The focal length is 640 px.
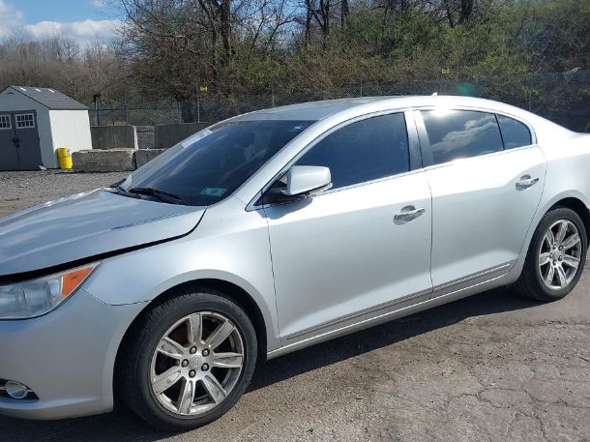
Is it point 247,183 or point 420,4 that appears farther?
point 420,4

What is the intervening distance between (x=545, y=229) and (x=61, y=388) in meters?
3.69

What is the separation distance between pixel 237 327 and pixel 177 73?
1025 inches

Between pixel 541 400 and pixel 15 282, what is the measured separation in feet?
9.47

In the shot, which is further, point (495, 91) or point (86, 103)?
point (86, 103)

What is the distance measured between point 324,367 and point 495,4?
83.3 feet

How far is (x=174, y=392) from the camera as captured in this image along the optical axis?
337 centimetres

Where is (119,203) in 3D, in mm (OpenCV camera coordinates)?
(-1088, -108, 3926)

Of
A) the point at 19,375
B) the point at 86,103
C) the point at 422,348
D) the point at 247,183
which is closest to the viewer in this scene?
the point at 19,375

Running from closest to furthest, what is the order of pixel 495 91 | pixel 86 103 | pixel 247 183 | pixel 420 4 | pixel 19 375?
1. pixel 19 375
2. pixel 247 183
3. pixel 495 91
4. pixel 420 4
5. pixel 86 103

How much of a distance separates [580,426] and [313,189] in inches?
73.7

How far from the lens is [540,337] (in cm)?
456

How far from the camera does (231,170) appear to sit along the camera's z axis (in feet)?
13.0

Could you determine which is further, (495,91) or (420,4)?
(420,4)

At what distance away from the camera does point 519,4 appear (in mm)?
25408

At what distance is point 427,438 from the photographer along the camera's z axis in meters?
3.25

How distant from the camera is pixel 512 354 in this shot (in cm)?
427

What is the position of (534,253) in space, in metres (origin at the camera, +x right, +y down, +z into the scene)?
(1.82, 0.25, 4.96)

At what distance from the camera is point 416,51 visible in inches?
984

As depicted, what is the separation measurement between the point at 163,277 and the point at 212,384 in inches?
27.0

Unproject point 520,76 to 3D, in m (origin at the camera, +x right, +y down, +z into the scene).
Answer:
(7.37, -4.70, 21.45)

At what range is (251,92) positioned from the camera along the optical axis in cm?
2688

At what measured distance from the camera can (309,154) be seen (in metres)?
3.91
